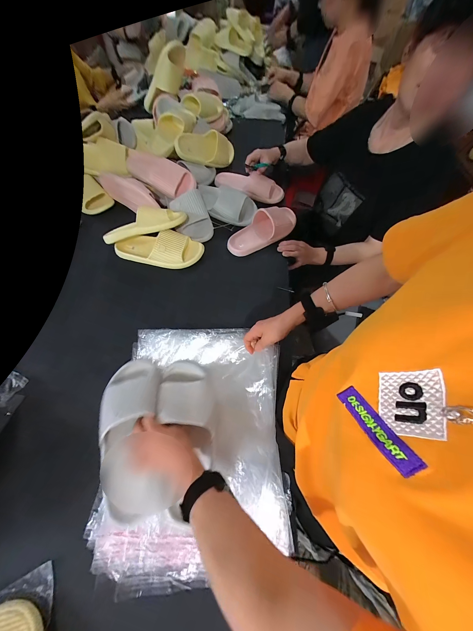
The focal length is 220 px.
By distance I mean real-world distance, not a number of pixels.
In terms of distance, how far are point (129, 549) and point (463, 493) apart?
49.1cm

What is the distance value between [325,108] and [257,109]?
0.453 metres

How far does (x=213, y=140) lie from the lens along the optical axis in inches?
32.00

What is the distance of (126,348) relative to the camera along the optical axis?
0.587 m

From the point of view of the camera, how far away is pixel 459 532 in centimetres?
10.0

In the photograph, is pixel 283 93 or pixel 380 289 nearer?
pixel 380 289

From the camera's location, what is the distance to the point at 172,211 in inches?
26.20

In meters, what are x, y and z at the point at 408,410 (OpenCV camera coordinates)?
(0.112, 0.062, 0.141)

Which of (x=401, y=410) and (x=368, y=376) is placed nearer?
(x=401, y=410)

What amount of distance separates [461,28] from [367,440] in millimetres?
733

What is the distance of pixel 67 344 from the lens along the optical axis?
21.69 inches

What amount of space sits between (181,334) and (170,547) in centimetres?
37.5

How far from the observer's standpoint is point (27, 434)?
1.510ft

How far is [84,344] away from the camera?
0.562 metres

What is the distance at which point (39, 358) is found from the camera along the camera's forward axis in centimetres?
52.3

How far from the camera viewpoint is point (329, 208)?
2.756 feet

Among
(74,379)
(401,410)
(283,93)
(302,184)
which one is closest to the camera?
(401,410)

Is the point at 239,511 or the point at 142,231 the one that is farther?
the point at 142,231

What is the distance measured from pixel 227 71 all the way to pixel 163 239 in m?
1.688

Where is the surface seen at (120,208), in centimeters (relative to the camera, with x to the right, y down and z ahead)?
(-41.4, -38.2, 77.5)

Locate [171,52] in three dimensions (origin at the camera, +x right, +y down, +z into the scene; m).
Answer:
(-0.254, -1.023, 0.844)

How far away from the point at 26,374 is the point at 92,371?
0.132 m

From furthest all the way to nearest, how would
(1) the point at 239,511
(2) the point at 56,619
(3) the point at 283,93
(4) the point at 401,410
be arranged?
1. (3) the point at 283,93
2. (2) the point at 56,619
3. (1) the point at 239,511
4. (4) the point at 401,410
